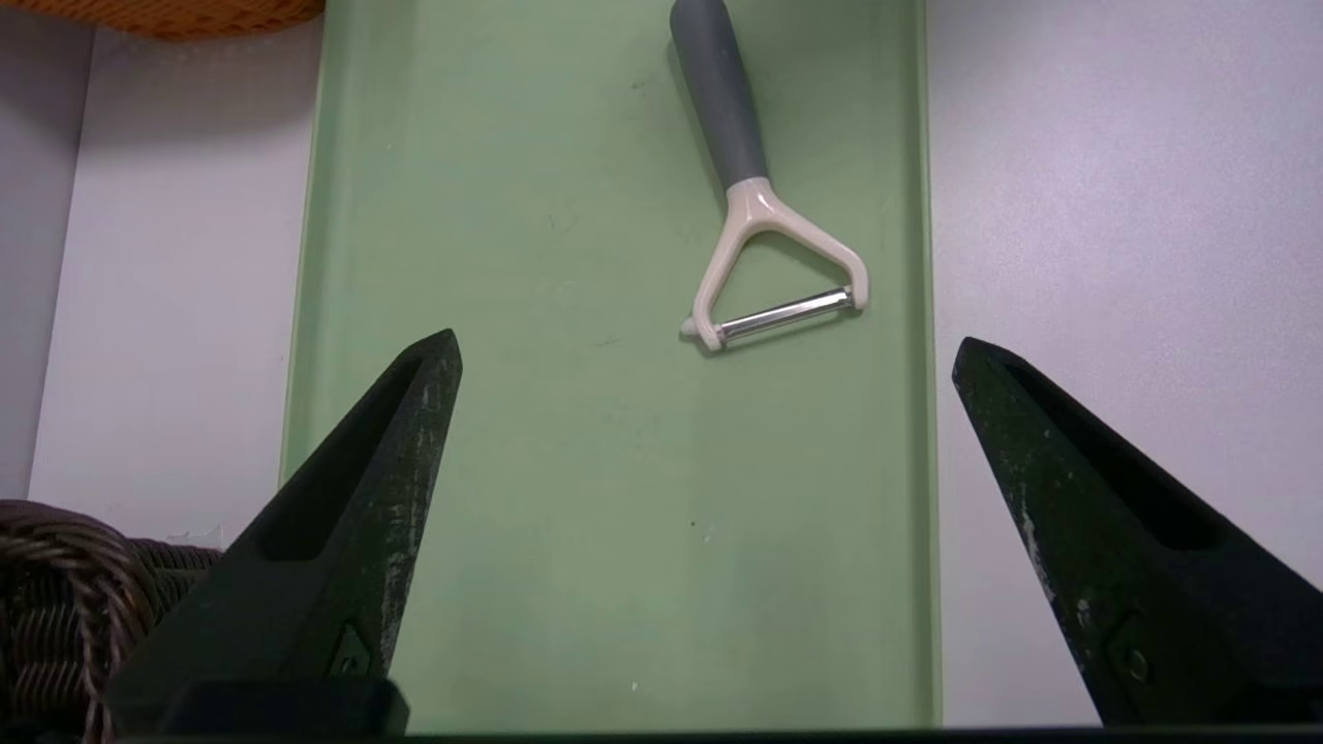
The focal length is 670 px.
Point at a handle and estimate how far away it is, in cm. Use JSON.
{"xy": [709, 65], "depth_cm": 25.3}
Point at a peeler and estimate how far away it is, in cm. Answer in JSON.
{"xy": [760, 213], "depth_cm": 24.9}
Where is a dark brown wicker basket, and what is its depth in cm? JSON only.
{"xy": [94, 585], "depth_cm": 19.6}
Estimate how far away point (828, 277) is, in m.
0.252
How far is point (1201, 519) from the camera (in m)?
0.078
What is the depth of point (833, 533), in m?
0.241
